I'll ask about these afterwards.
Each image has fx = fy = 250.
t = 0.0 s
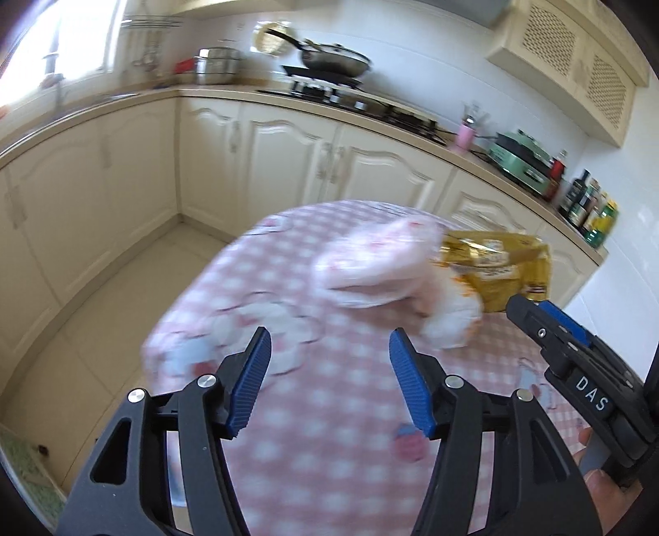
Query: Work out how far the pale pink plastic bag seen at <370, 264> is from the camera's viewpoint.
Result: Measured from the camera, the pale pink plastic bag seen at <370, 264> is 8.0in away.
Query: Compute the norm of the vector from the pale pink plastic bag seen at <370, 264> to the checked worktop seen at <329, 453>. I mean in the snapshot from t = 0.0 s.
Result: The pale pink plastic bag seen at <370, 264> and the checked worktop seen at <329, 453> are 5.7in apart.
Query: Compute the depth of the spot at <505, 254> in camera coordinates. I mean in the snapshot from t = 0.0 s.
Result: The estimated depth of the spot at <505, 254> from the camera is 8.1in.
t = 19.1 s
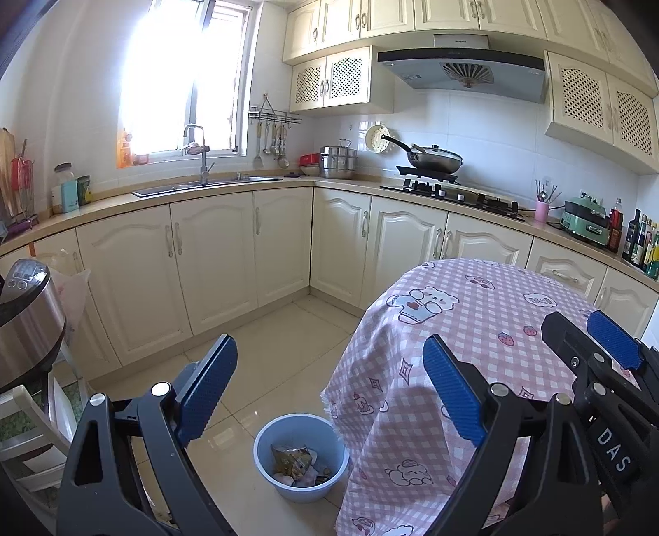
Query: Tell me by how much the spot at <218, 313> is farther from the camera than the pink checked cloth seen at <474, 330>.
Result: With the pink checked cloth seen at <474, 330> set to zero depth, the spot at <218, 313> sits at 36.3in.
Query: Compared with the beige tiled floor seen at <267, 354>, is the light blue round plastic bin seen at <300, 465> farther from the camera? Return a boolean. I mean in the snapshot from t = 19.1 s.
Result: false
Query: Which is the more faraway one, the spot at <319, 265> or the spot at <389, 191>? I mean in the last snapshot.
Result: Comparing how far the spot at <319, 265> and the spot at <389, 191> are from the camera, the farther is the spot at <319, 265>.
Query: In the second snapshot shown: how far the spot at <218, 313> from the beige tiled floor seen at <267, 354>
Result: The real-world distance between the spot at <218, 313> and the beige tiled floor seen at <267, 354> is approximately 13.1in.
